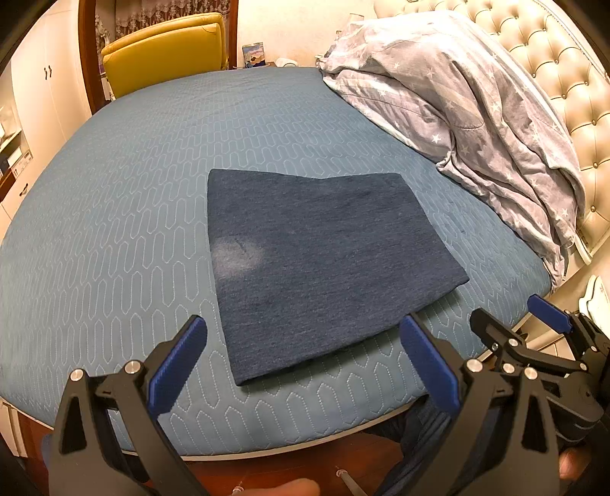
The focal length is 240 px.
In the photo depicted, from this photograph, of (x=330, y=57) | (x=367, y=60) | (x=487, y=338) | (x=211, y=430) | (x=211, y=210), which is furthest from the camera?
(x=330, y=57)

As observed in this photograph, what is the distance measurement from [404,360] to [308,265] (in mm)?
166

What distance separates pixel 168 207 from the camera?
352mm

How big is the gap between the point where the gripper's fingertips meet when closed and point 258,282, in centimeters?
12.4

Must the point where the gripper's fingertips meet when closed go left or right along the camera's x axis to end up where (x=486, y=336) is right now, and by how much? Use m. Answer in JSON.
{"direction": "right", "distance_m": 0.117}

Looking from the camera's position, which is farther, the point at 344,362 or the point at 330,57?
the point at 330,57

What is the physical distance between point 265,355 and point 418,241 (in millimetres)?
251

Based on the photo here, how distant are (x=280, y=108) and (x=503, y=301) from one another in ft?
2.571

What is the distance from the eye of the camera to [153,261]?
0.287 meters

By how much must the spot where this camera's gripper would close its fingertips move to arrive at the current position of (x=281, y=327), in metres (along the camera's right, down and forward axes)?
(-0.021, 0.039, 0.087)

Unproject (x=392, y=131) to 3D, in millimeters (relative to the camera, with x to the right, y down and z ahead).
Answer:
(266, -360, 605)

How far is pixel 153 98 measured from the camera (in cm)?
79.4

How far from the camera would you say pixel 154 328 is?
23.2cm

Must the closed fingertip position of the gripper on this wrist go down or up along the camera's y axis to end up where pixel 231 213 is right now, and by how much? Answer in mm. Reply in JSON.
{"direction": "up", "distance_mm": 83}

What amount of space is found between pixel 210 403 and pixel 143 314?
0.137 metres

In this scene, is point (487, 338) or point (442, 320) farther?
point (442, 320)

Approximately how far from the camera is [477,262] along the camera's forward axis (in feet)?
1.131

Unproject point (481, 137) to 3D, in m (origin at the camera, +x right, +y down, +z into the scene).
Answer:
(0.426, -0.271, 0.394)

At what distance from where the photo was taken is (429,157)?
1.777 ft

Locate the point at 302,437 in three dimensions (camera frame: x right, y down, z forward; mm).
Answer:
(-1, 196, 190)

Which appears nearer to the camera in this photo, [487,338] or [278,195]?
[487,338]

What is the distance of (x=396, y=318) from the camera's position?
0.753 feet

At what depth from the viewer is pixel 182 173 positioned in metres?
0.414

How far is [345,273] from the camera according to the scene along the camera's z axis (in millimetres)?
268

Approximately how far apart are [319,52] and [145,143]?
2012mm

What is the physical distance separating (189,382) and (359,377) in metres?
0.187

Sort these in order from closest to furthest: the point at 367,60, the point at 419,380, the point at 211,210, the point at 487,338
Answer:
the point at 487,338 → the point at 419,380 → the point at 211,210 → the point at 367,60
